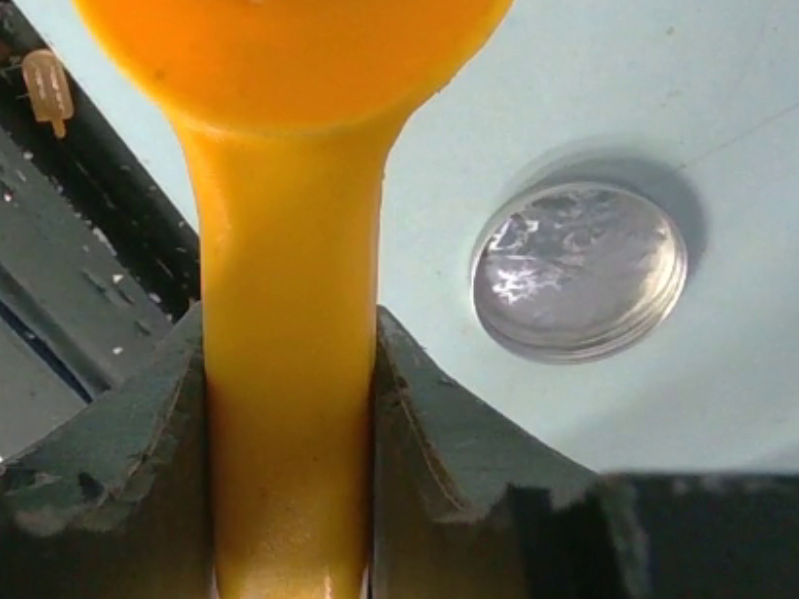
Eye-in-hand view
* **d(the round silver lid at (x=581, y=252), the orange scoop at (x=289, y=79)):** 27.5 cm.
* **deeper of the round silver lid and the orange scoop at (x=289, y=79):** The round silver lid.
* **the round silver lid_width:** 8.6 cm.
